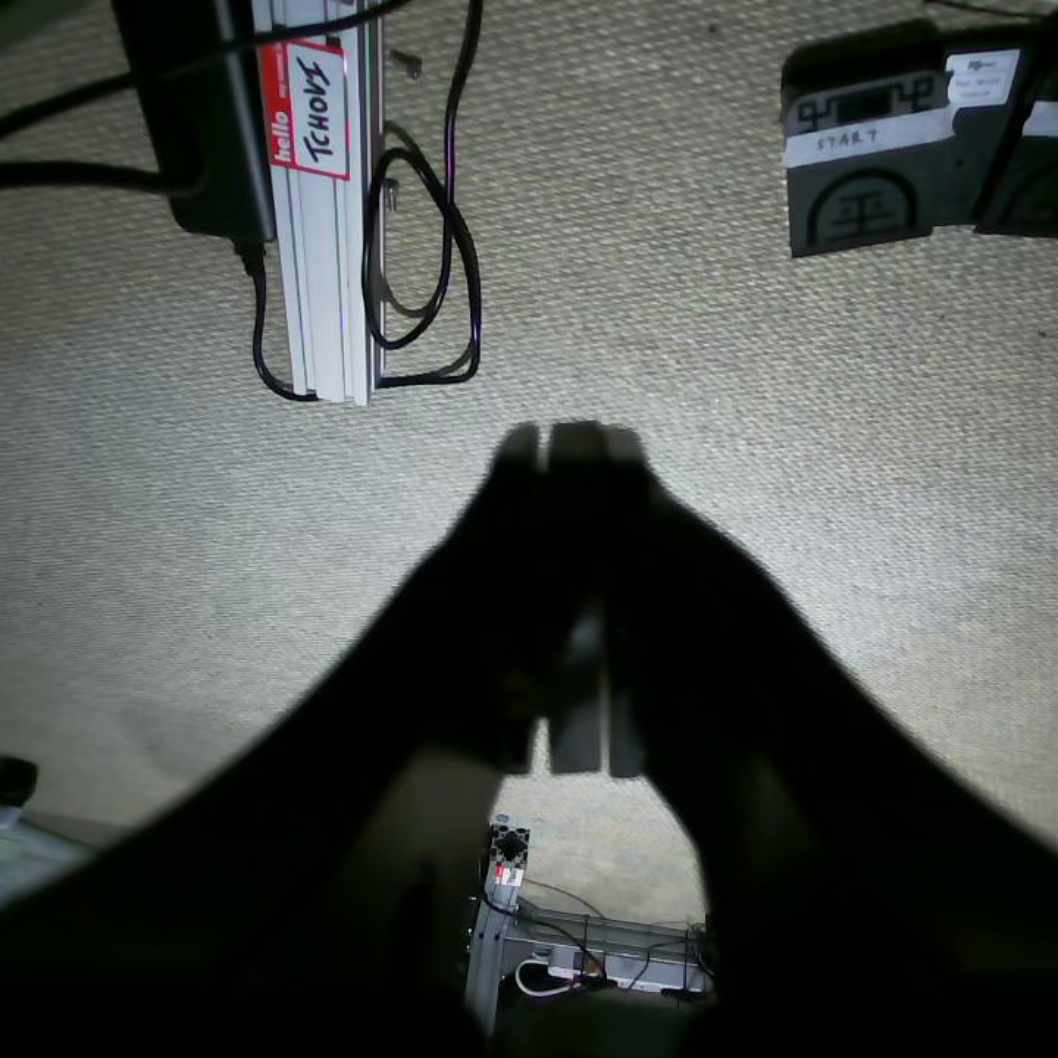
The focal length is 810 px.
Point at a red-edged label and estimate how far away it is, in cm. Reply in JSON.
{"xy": [304, 68], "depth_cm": 45.8}
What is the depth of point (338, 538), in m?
0.851
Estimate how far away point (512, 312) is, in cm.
63.8
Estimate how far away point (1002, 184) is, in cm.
49.8
